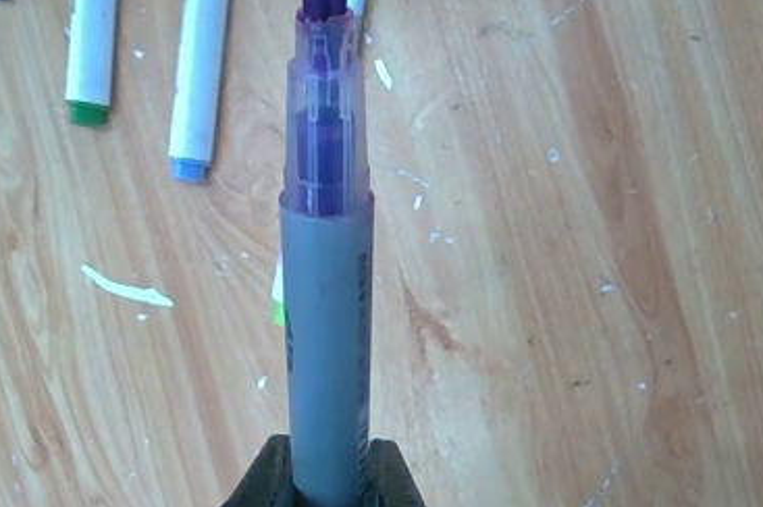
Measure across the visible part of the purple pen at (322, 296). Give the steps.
Physical span ≈ 1.0 cm
Edge pixels: (285, 296), (369, 296)
Span in the image = 369 − 285 = 84 px
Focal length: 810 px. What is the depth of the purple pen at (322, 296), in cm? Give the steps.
Depth = focal length × physical span ÷ span in the image = 810 × 1.0 ÷ 84 = 9.6 cm
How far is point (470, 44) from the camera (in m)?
0.226
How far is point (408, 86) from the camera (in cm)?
23.2
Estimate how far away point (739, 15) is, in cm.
20.8
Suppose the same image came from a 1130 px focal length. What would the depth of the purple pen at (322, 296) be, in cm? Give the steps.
Depth = focal length × physical span ÷ span in the image = 1130 × 1.0 ÷ 84 = 13.5 cm
